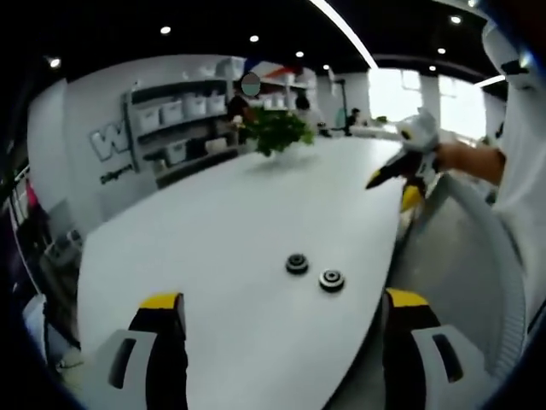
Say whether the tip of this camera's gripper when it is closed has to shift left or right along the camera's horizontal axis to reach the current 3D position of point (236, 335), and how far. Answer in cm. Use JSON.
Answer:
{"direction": "left", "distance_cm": 6.7}

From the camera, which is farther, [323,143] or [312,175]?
[323,143]

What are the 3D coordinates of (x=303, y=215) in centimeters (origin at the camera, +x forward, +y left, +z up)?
(50.0, -6.7, -1.6)

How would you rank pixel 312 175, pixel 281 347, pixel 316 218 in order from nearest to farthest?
pixel 281 347 → pixel 316 218 → pixel 312 175

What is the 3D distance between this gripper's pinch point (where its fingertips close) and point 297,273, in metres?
0.21

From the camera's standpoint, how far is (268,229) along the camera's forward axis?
0.46 m

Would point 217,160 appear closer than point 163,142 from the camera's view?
No

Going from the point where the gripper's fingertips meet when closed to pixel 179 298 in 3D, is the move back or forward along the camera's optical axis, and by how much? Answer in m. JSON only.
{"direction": "back", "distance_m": 0.026}

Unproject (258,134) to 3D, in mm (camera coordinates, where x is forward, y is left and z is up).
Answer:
(878, 108, 389)

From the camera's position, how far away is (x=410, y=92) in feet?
10.24

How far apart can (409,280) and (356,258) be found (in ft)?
0.39

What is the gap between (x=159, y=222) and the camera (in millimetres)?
578

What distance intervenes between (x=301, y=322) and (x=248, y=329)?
0.265 ft

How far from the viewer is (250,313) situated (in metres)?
0.26

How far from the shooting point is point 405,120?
0.24 metres

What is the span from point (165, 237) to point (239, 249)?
0.900ft

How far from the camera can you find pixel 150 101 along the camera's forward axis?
66.67 inches

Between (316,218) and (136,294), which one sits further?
(316,218)

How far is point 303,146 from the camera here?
1478 millimetres

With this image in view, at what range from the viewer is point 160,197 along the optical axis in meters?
0.83

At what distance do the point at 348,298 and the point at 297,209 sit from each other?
12.58 inches

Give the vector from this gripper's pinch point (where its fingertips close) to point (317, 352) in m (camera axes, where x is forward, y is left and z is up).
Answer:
(0.070, -0.049, -0.134)

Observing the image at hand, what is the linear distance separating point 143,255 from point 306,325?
471 mm

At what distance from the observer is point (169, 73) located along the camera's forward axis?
178.4 centimetres

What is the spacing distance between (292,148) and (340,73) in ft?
17.35

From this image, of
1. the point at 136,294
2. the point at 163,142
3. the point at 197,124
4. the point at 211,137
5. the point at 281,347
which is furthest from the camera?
the point at 211,137

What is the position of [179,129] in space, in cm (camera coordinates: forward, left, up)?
(222.0, 147.8, 119.6)
